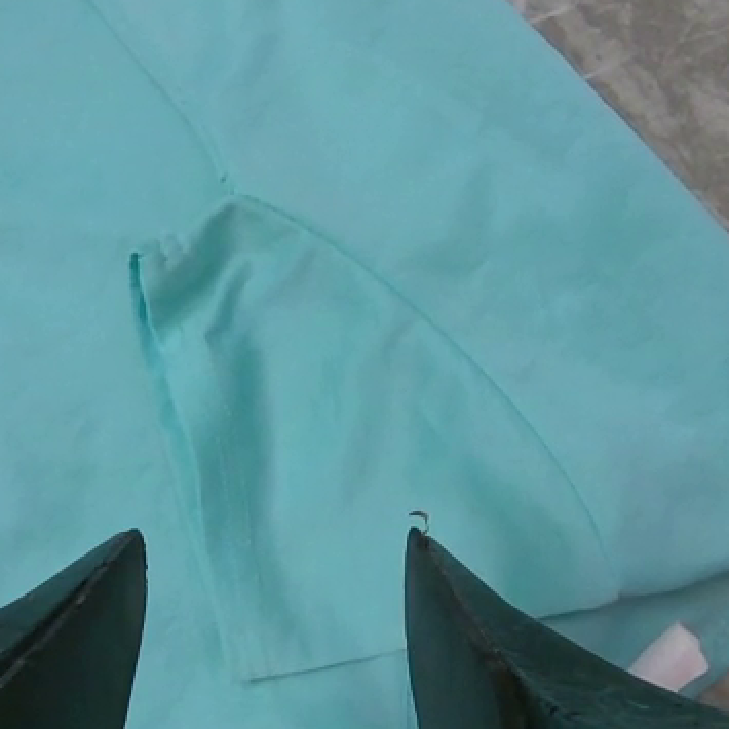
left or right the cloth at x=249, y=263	Left.
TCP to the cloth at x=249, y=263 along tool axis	15.1 cm.
